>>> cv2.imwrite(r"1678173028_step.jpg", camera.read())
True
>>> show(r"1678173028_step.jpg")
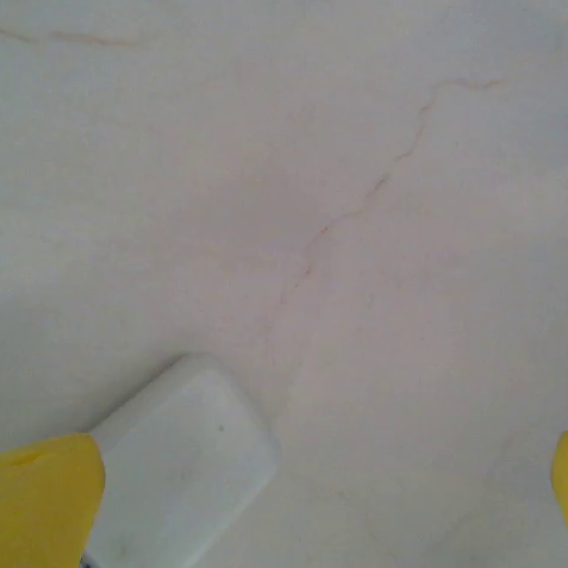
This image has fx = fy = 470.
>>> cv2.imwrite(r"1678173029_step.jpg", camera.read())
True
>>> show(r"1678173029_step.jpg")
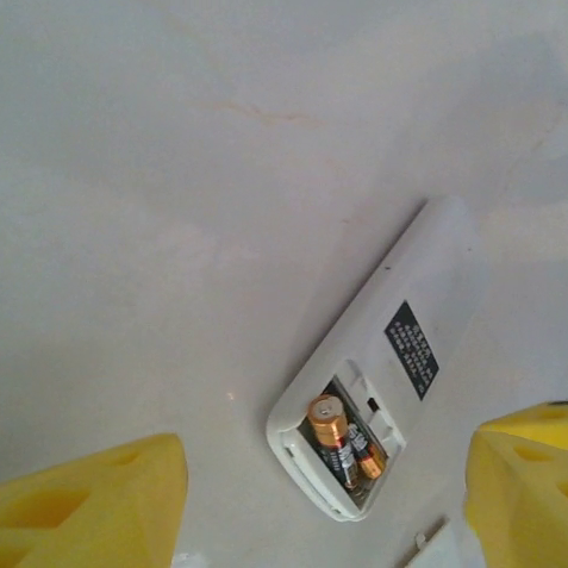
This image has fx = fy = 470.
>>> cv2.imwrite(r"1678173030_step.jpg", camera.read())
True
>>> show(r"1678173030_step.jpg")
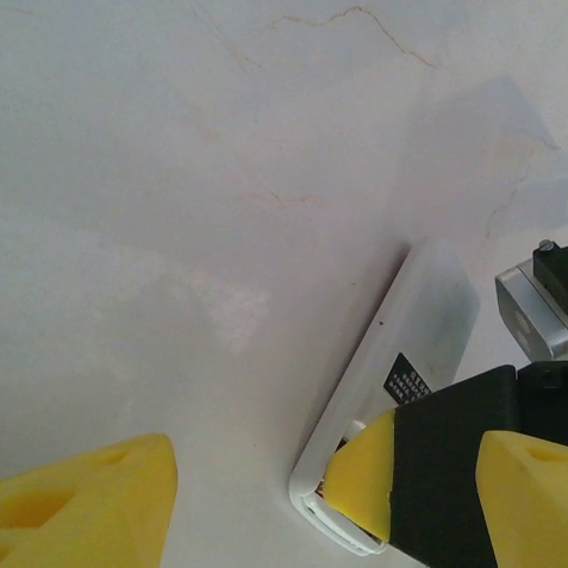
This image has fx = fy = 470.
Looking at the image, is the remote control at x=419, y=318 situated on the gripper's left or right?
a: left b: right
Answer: b
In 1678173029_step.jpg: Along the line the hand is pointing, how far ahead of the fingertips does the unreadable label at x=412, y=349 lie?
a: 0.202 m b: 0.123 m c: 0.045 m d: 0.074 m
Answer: d
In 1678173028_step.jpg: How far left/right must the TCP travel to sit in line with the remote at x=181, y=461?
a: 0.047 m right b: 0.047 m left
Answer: b
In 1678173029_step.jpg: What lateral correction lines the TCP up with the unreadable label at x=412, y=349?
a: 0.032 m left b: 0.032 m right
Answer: b
